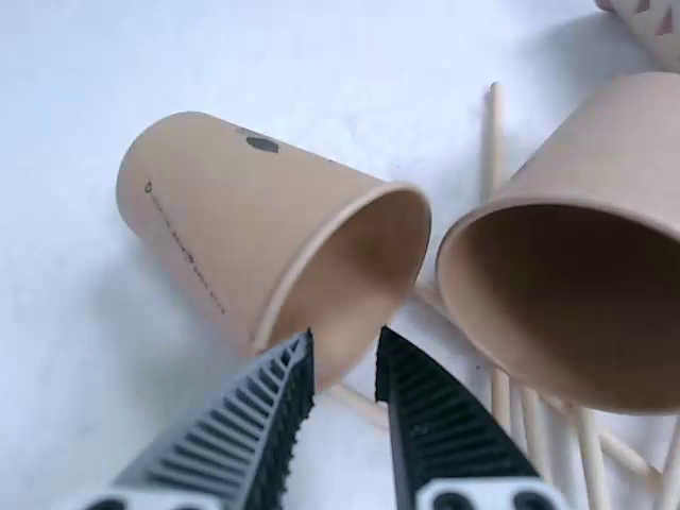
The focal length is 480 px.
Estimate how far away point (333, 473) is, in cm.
14.7
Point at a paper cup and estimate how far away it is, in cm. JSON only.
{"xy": [284, 241], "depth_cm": 10.2}
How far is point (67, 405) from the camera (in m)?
0.163
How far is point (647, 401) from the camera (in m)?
0.111
